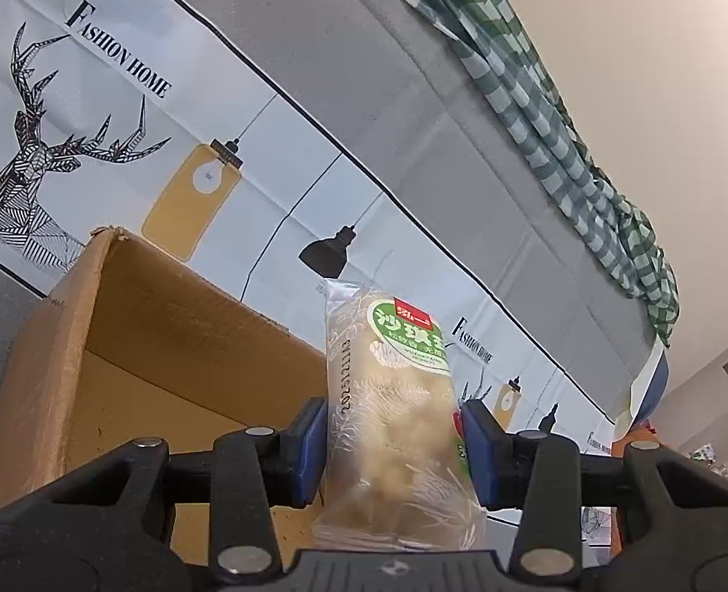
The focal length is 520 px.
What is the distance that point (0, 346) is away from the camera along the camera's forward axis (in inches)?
11.16

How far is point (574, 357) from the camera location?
0.960 m

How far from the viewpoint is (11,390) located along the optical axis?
24.1 centimetres

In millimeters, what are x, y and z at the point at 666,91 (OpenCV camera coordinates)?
(593, -405, 829)

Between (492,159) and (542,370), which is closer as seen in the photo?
(492,159)

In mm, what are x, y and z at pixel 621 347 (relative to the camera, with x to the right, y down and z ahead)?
(594, 122, 1079)

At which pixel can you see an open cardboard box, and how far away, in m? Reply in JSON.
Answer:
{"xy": [68, 337], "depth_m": 0.198}

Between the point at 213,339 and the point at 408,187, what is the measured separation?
1.148 feet

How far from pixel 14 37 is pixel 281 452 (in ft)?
1.499

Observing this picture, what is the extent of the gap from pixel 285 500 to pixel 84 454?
0.776 ft

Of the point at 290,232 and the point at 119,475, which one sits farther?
the point at 290,232

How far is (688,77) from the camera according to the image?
0.817m

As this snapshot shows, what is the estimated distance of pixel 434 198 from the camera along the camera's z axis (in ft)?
2.077

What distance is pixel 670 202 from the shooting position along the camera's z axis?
1035 millimetres

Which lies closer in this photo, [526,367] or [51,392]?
[51,392]

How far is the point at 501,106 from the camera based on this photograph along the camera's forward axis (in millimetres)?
604

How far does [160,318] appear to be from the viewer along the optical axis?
1.034 feet

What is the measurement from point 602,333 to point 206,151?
866 millimetres

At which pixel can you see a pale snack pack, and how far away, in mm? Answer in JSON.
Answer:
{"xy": [396, 420], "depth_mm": 139}
